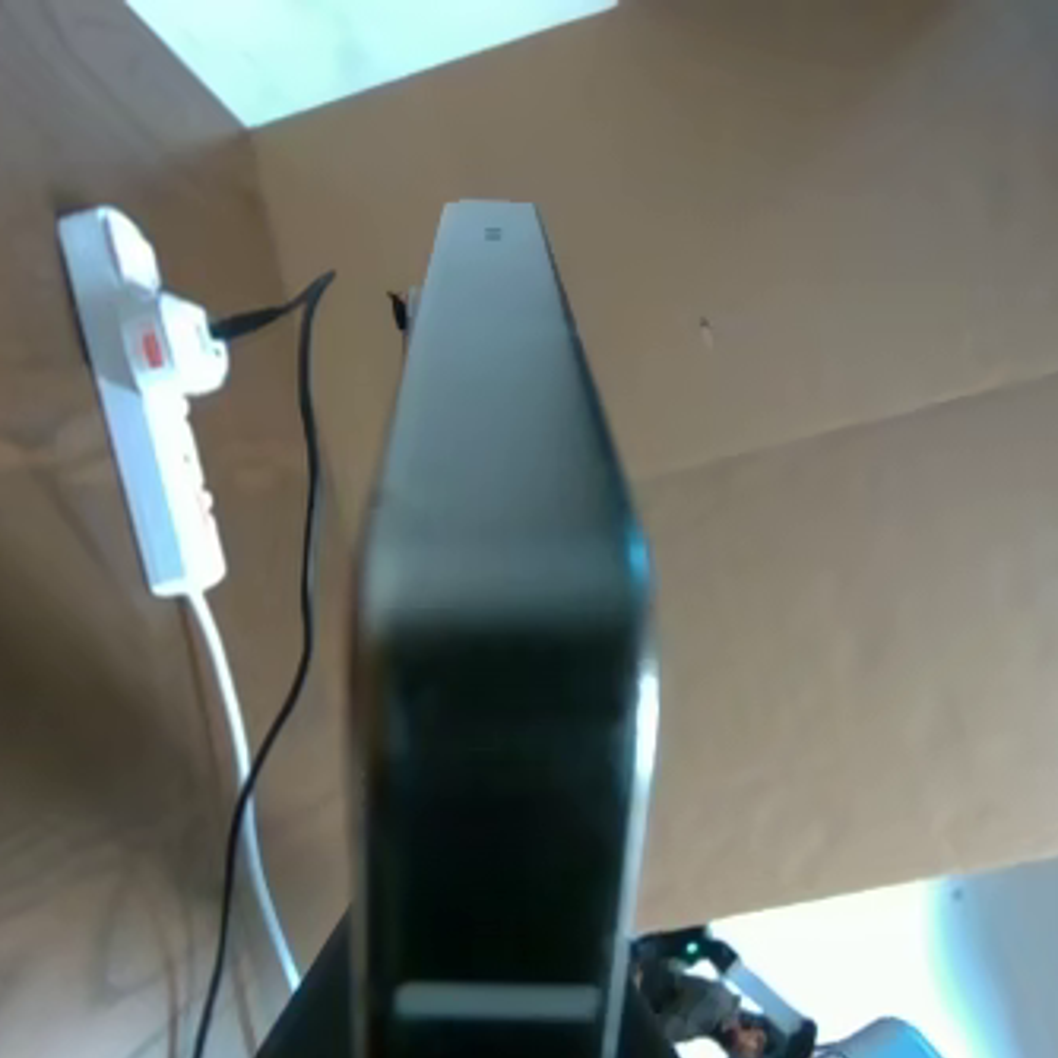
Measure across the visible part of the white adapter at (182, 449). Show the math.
True size ≈ 20.2 cm
Edges: (120, 214), (217, 581)
Size in the image = sqrt((217 - 120)^2 + (581 - 214)^2) = 380 px
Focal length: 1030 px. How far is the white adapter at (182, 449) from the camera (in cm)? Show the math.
Depth = focal length * true size / size in the image = 1030 * 20.2 / 380 = 54.8 cm
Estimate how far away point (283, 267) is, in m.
0.974
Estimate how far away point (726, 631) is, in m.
0.932
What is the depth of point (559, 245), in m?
0.939
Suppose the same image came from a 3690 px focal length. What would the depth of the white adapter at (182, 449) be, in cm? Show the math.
Depth = focal length * true size / size in the image = 3690 * 20.2 / 380 = 196.2 cm
